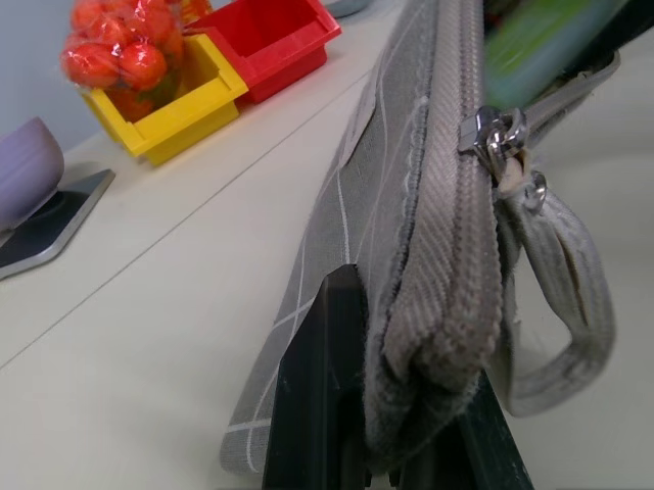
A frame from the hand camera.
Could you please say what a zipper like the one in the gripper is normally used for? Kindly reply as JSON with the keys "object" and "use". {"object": "zipper", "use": "opening and closing a bag or pouch"}
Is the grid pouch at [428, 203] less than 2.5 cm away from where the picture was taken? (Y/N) N.
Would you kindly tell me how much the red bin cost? I'm sorry, but the photo doesn't show what the red bin cost, so I can't tell.
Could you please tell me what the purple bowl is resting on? The purple bowl is resting on a flat black and silver device that looks like a scale.
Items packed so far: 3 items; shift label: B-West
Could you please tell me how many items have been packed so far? So far, 3 items have been packed.
